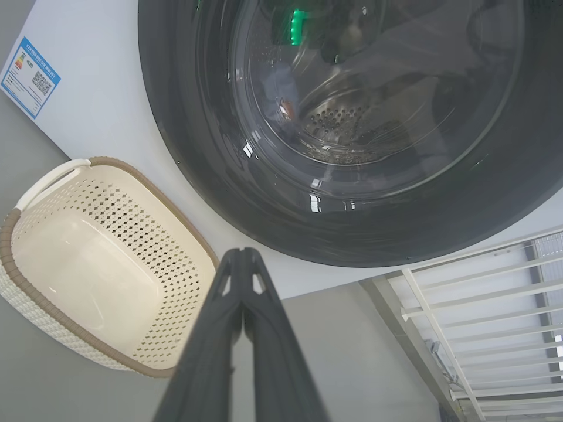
**Question:** What's the depth of the surface at (176,122) in this frame? No need to be exact.
**Answer:** 33 cm

**Question:** Let me know the depth of the surface at (88,106). No need to be exact.
**Answer:** 37 cm

**Question:** Quick one: the surface at (420,16) or the surface at (125,282), which is farther out from the camera?
**Answer:** the surface at (125,282)

**Question:** distance the surface at (100,50) and the surface at (176,122)
No need to be exact.
**Answer:** 13 cm

**Question:** What's the distance from my viewpoint to the surface at (313,284)? No need to be exact.
**Answer:** 51 cm

**Question:** Depth estimate for the surface at (488,230), please. No need to be exact.
**Answer:** 34 cm

**Question:** I want to know how far the surface at (100,50) is from the camera. No need to be exact.
**Answer:** 32 cm

